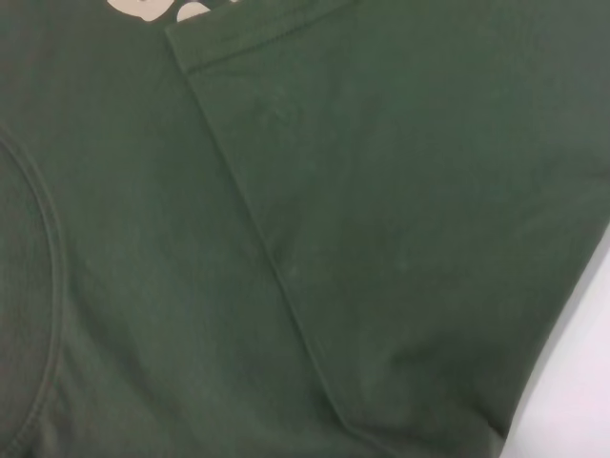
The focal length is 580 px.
(1) What's the camera depth reading for the point at (x=483, y=151) (millimeters)?
Solution: approx. 225 mm
(2) At what distance from the camera does the point at (x=304, y=333) appear (millimeters)?
Solution: approx. 216 mm
(3) How much distance separates the camera from the point at (x=383, y=427) (millimeters)?
Solution: approx. 210 mm
(4) Depth to the point at (x=441, y=307), please. I need it in millimeters.
Solution: approx. 216 mm
(5) At what distance from the camera does the point at (x=591, y=423) appear (millimeters)?
Solution: approx. 212 mm
(6) Give me the range from the camera to the point at (x=274, y=245). I need it in millimeters.
Solution: approx. 222 mm
